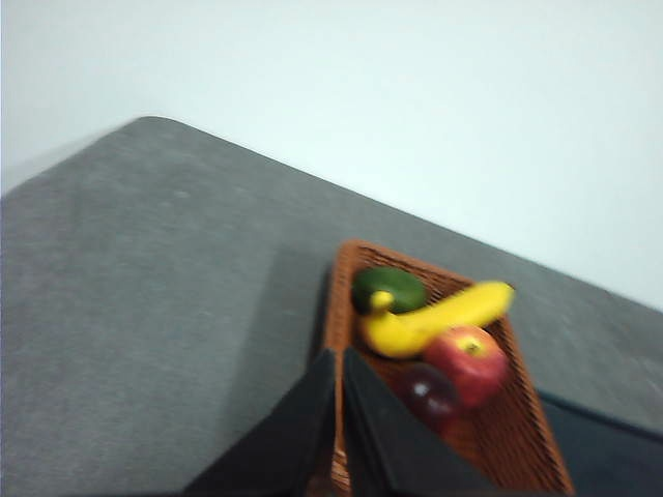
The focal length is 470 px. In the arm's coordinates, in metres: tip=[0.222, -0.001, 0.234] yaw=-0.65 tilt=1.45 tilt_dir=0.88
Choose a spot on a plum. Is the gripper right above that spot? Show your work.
Plum: pixel (423, 395)
Where the gripper would land: below the picture
Gap right in the picture ≈ 0.120 m
Gap up in the picture ≈ 0.165 m
Picture right, in the arm's axes = (cos(yaw), sin(yaw)) = (cos(-0.65), sin(-0.65)) = (0.796, -0.605)
Picture up, in the arm's axes = (-sin(yaw), cos(yaw)) = (0.605, 0.796)
Move = gap right * picture right + gap up * picture up = 0.120 * (0.796, -0.605) + 0.165 * (0.605, 0.796) = (0.195, 0.059) m
Target = tip + move = (0.222, -0.001) + (0.195, 0.059) = (0.417, 0.058) m
Distance to move = sqrt(0.195^2 + 0.059^2) = 0.204 m
Lined up (within 0.02 m)? 0.204 >= 0.02, so no
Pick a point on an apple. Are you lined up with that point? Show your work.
Apple: pixel (468, 360)
Where the gripper would land: below the picture
Gap right in the picture ≈ 0.167 m
Gap up in the picture ≈ 0.213 m
Picture right, in the arm's axes = (cos(yaw), sin(yaw)) = (cos(-0.65), sin(-0.65)) = (0.796, -0.605)
Picture up, in the arm's axes = (-sin(yaw), cos(yaw)) = (0.605, 0.796)
Move = gap right * picture right + gap up * picture up = 0.167 * (0.796, -0.605) + 0.213 * (0.605, 0.796) = (0.262, 0.069) m
Target = tip + move = (0.222, -0.001) + (0.262, 0.069) = (0.484, 0.068) m
Distance to move = sqrt(0.262^2 + 0.069^2) = 0.271 m
Lined up (within 0.02 m)? 0.271 >= 0.02, so no
